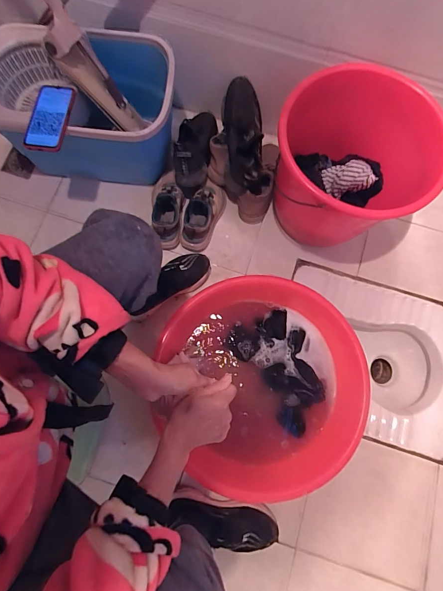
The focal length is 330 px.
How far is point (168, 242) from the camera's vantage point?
922 mm

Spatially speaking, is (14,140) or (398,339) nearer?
(14,140)

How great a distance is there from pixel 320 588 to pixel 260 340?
0.594 meters

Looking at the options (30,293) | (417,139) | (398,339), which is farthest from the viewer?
(398,339)

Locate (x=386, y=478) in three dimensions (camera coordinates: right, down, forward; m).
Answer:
(0.420, 0.465, 0.841)

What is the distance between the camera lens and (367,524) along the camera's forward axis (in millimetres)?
814

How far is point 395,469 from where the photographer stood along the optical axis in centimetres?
84.9

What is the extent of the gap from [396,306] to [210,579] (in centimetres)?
81.5

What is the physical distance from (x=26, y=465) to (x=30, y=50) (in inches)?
38.29

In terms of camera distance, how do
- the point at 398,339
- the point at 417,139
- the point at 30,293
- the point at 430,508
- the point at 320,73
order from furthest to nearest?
the point at 398,339 > the point at 430,508 > the point at 417,139 > the point at 320,73 > the point at 30,293

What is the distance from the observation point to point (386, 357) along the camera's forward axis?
109.8 cm

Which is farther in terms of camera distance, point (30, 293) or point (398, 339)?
point (398, 339)

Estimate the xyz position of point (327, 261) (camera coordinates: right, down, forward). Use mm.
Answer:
(311, -101, 958)

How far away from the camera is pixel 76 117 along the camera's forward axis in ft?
2.778

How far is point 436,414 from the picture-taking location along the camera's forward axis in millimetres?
884

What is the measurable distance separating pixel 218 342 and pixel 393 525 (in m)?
0.628

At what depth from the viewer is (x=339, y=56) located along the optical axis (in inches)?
30.15

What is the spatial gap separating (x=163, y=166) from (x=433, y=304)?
0.898 meters

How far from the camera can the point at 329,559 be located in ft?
2.592

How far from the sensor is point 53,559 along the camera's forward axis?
1.316ft

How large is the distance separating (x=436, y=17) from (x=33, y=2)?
940 mm

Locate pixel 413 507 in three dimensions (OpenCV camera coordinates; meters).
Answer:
(0.486, 0.536, 0.834)
